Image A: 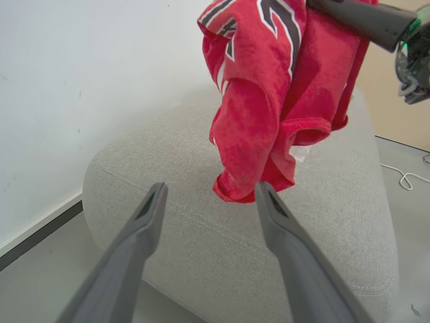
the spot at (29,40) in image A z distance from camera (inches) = 16.1
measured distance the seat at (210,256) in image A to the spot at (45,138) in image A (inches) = 19.2
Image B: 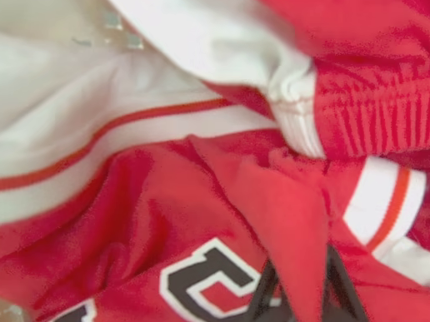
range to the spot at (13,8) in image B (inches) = 5.2
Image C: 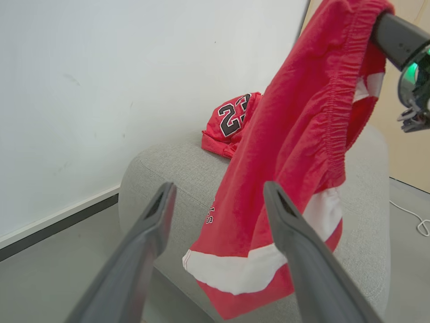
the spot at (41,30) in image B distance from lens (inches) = 5.6
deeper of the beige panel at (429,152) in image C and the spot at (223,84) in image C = beige panel at (429,152) in image C
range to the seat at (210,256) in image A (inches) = 11.9
